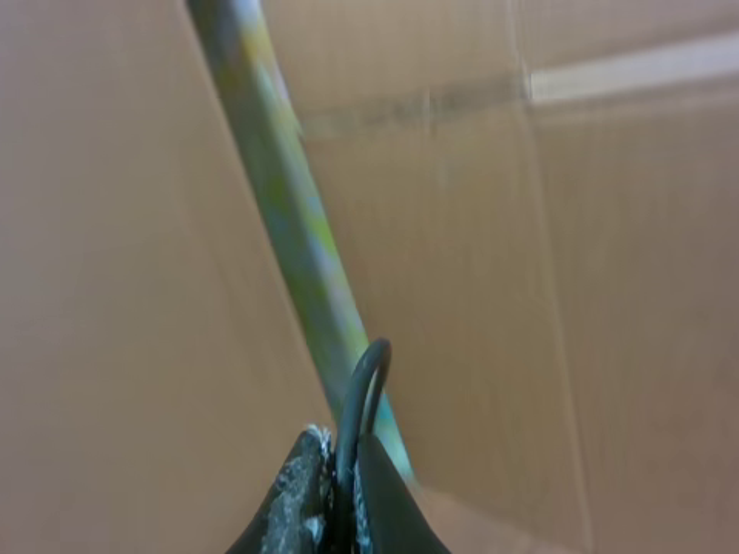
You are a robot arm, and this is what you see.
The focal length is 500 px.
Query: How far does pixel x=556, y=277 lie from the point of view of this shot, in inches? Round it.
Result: The camera is 14 inches from pixel x=556, y=277.
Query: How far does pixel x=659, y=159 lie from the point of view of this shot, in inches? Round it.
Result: The camera is 11 inches from pixel x=659, y=159.
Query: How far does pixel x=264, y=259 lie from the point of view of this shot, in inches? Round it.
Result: The camera is 18 inches from pixel x=264, y=259.
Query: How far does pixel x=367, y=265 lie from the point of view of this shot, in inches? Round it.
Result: The camera is 19 inches from pixel x=367, y=265.
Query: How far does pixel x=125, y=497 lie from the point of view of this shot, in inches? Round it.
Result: The camera is 15 inches from pixel x=125, y=497.
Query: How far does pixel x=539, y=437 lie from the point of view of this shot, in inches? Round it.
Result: The camera is 18 inches from pixel x=539, y=437.
